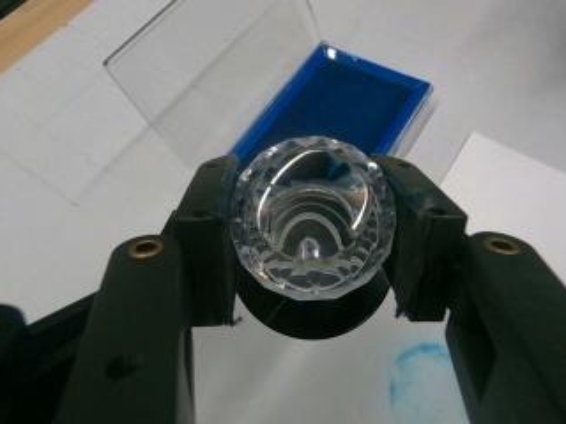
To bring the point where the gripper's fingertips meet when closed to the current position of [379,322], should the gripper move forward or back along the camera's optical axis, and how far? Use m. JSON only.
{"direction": "forward", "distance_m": 0.092}

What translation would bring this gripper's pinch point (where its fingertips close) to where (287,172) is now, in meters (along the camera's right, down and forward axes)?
(-0.004, -0.006, -0.007)

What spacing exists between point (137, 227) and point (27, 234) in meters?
0.072

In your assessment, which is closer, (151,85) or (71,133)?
(151,85)

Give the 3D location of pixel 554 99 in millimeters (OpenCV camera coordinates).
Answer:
(182, -75, 254)

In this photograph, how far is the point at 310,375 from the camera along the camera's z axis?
0.191 metres

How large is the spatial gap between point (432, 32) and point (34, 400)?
32.6 centimetres

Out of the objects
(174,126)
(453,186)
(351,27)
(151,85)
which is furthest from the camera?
(351,27)

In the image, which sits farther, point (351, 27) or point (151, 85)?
point (351, 27)

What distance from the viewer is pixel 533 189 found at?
8.89 inches

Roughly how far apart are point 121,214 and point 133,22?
0.623ft

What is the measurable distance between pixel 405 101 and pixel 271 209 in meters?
0.183

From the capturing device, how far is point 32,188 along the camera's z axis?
0.260 meters

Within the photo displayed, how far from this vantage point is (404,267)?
3.57 inches

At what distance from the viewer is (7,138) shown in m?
0.283

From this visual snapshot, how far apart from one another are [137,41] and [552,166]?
0.246 meters

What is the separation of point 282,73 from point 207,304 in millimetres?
236

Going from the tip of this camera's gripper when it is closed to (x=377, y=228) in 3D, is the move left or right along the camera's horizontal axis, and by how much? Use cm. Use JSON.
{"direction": "right", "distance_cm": 1.8}

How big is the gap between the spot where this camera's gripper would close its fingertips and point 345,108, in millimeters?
158

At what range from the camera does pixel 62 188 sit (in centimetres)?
25.8

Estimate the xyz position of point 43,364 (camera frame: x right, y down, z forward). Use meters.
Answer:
(-0.041, 0.026, 0.066)

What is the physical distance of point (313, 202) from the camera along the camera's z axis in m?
0.099

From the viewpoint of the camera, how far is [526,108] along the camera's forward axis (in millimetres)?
253

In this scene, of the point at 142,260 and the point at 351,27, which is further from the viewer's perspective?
the point at 351,27

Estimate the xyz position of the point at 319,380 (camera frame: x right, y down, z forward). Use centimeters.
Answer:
(1.8, 8.4, 19.0)

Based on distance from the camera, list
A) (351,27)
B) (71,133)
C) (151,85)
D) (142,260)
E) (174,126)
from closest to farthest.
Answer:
(142,260)
(151,85)
(174,126)
(71,133)
(351,27)

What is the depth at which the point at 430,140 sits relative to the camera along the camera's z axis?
248 mm
